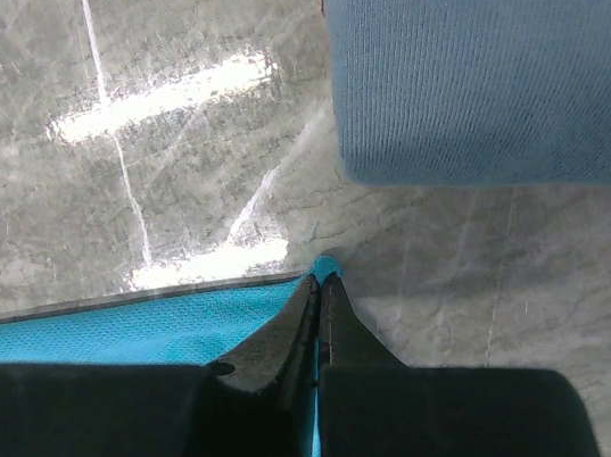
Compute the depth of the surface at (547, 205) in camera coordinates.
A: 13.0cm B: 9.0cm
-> A: 13.0cm
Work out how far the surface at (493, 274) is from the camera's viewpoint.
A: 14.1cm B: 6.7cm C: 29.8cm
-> A: 14.1cm
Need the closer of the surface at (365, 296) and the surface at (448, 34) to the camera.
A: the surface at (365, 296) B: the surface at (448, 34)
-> B: the surface at (448, 34)
